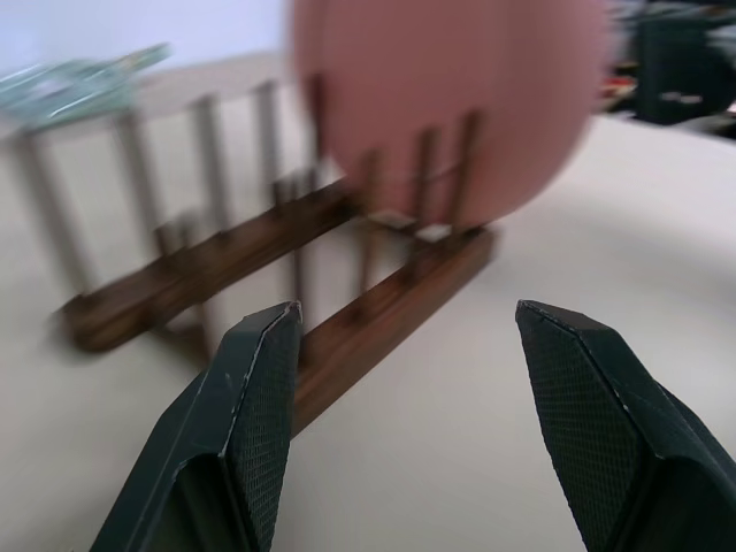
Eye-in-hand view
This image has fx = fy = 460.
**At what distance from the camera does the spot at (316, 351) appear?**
18.6 centimeters.

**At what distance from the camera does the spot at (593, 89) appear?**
20.3 centimeters.

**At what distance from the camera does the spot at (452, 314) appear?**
23.5 centimeters.

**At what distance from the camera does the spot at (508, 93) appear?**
21.2 centimeters.

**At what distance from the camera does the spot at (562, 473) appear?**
8.1 centimeters.

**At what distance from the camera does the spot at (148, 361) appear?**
19.8 centimeters.

